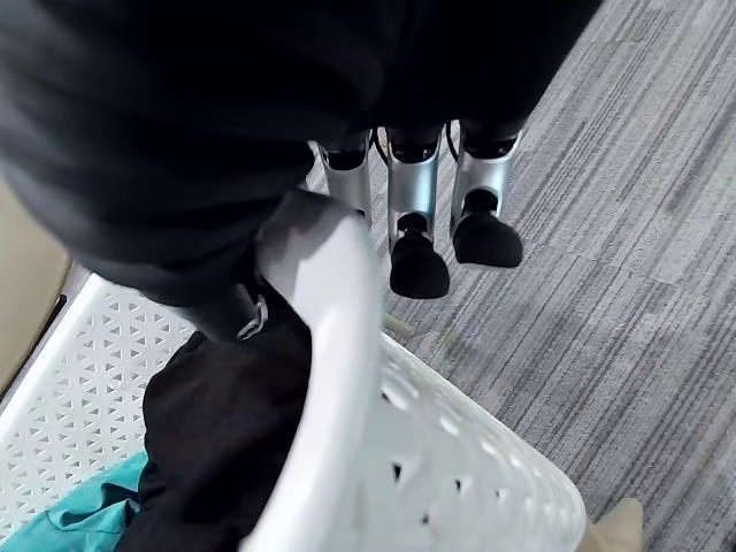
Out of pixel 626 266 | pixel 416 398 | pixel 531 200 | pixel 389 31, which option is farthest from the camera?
pixel 531 200

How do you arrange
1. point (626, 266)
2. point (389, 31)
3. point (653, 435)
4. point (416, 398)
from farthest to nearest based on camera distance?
point (626, 266) → point (653, 435) → point (416, 398) → point (389, 31)

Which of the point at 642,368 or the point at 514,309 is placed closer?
the point at 642,368

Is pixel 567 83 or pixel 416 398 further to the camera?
pixel 567 83

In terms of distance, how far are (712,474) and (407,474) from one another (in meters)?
0.428

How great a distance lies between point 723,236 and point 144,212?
555 millimetres

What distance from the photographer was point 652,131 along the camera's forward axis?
46.7 cm

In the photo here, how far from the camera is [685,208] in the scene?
42.0 centimetres

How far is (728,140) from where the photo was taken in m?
0.423

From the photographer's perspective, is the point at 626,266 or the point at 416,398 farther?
the point at 626,266

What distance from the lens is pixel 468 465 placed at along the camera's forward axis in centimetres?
10.6

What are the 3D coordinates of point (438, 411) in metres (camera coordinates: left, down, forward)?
(-0.024, 0.032, 0.098)

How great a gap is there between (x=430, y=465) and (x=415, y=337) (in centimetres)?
43.0

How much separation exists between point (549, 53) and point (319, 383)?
0.076m

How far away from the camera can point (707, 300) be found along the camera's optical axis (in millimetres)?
380

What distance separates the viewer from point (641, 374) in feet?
1.264

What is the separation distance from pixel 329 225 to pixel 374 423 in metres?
0.042

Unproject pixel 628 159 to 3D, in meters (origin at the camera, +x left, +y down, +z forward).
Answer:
(-0.358, -0.173, 0.469)

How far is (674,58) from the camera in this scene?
0.488 metres

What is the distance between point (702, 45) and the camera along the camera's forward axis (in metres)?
0.476

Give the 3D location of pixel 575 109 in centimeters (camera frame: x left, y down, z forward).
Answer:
(-32.7, -26.7, 53.0)

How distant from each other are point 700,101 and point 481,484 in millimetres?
608

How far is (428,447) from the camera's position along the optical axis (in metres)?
0.091
